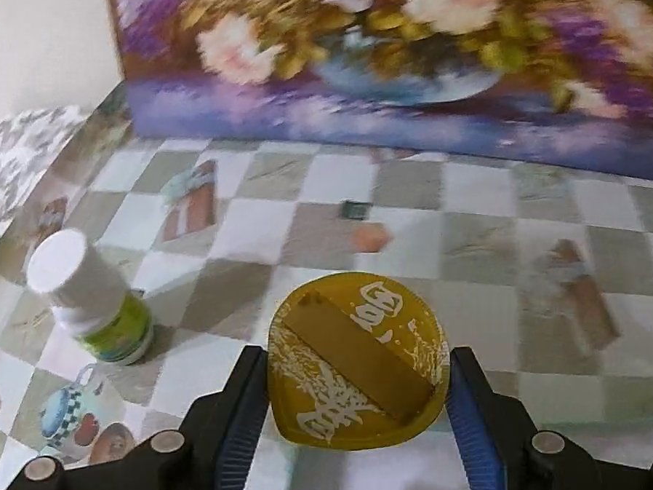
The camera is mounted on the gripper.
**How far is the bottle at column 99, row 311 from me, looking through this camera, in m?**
It's about 0.248 m away.

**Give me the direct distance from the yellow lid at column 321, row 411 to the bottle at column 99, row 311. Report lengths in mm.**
Around 208 mm.

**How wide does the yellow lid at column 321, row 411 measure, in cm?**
Approximately 4.8 cm.

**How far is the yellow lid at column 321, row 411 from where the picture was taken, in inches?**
About 4.2 in.

